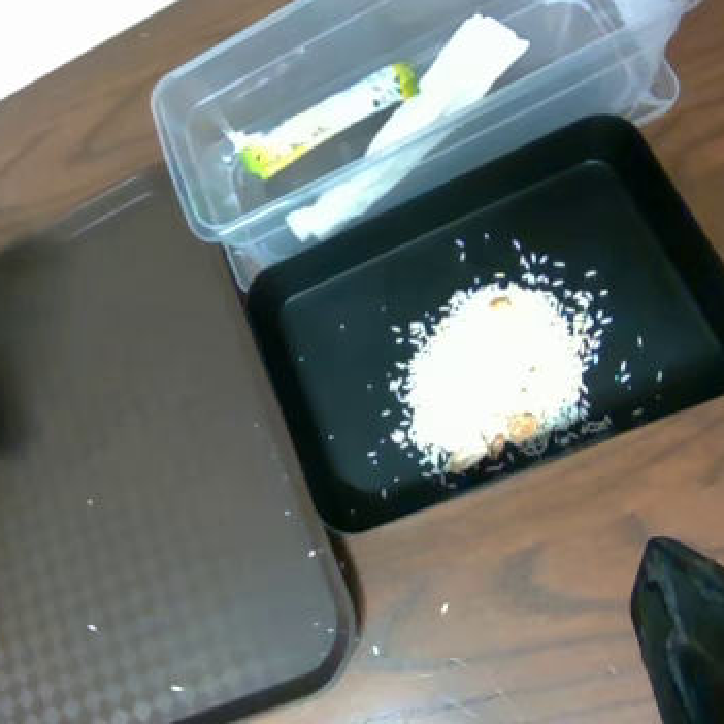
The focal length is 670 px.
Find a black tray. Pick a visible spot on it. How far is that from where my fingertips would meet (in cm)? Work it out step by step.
Where the fingertips would meet: pixel (293, 595), depth ≈ 9.5 cm
Black tray: pixel (574, 196), depth ≈ 44.3 cm
Ahead = object depth - fingertip depth = 44.3 - 9.5 = 34.8 cm
Right of the fingertips ≈ 18.6 cm
Down from the fingertips ≈ -13.6 cm
Straight-line distance = √(ahead² + right² + down²) = √(34.8² + 18.6² + (-13.6)²) = 41.7 cm
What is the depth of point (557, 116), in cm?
42.3
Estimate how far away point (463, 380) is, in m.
0.436
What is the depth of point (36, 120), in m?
0.619
